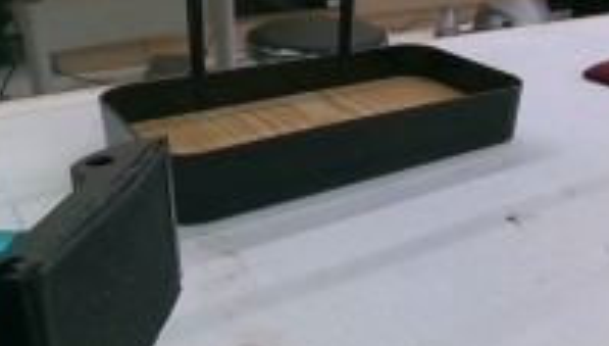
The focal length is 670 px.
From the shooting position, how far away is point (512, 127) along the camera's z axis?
34.4 cm

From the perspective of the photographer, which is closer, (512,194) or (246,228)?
(246,228)

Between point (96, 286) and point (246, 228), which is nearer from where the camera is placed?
point (96, 286)

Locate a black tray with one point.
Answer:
(316, 127)

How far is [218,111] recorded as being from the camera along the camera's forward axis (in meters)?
0.358

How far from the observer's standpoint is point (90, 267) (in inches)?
2.72

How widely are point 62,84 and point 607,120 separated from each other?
2.379 meters

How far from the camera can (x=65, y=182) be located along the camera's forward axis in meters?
0.311

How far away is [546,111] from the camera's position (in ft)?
1.269

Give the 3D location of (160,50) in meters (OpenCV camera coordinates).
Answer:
(-0.514, -0.446, 2.451)

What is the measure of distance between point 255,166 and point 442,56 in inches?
6.83

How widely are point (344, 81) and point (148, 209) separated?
32.1cm

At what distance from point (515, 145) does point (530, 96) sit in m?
0.085

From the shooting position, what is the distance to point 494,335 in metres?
0.208

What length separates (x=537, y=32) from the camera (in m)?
0.570

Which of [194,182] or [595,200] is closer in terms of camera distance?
[194,182]

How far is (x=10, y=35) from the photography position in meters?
2.587

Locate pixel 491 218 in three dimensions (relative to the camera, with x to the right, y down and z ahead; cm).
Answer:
(7.9, 1.9, 27.6)
